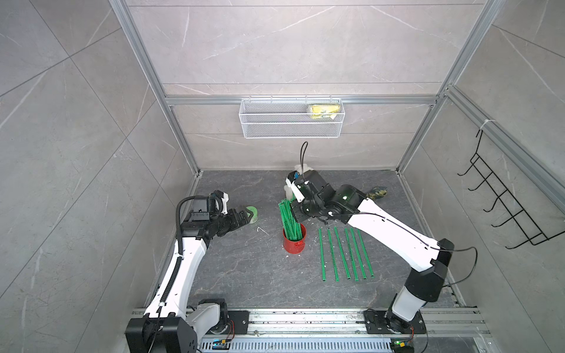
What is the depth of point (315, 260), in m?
0.897
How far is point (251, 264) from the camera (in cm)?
88.6
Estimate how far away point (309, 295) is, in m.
0.809
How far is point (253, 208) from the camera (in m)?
1.002
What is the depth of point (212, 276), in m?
0.856
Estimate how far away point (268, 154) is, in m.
1.201
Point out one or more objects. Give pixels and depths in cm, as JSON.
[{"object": "red cylindrical container", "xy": [294, 247], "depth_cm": 85.3}, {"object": "small green lidded jar", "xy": [252, 209], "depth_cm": 100.3}, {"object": "white wire mesh basket", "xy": [320, 118], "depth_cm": 90.8}]
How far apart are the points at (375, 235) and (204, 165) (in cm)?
105.7
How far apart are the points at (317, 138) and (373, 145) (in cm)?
31.6
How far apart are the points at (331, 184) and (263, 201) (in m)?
0.381
